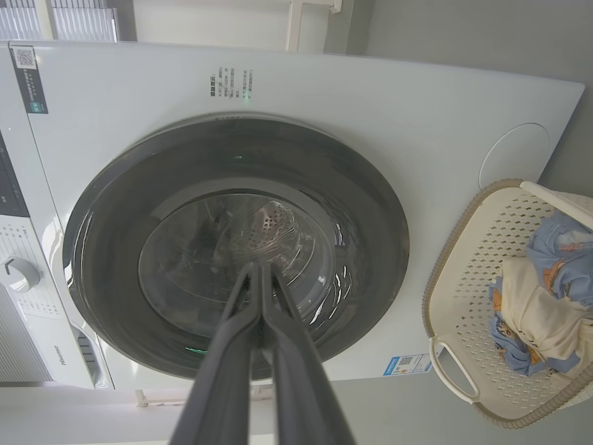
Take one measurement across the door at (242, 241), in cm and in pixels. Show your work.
Real span: about 43.7 cm
Edges: (71, 265), (405, 220)
Span in the image = sqrt((405 - 71)^2 + (265 - 220)^2) = 337 px
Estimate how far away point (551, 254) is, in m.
0.365
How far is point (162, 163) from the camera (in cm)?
33.0
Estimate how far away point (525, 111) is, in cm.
38.3
